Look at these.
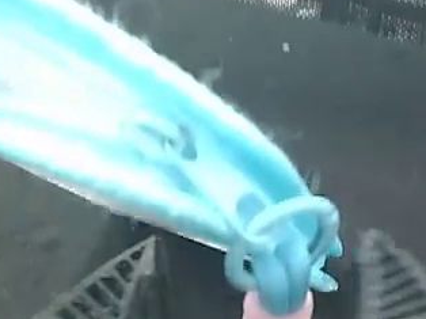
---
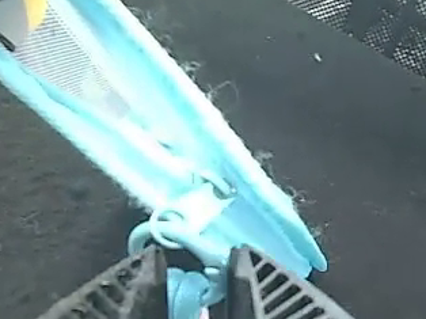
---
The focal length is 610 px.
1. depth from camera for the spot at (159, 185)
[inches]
6.5
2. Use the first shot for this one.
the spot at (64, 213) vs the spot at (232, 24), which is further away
spot at (232, 24)
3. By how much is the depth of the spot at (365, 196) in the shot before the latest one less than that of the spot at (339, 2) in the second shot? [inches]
9.0
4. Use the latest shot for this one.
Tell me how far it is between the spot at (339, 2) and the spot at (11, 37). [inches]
17.2
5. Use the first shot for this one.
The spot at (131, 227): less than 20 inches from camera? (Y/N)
Y
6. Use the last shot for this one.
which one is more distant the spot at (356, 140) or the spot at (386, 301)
spot at (356, 140)
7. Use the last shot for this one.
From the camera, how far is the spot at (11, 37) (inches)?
6.6
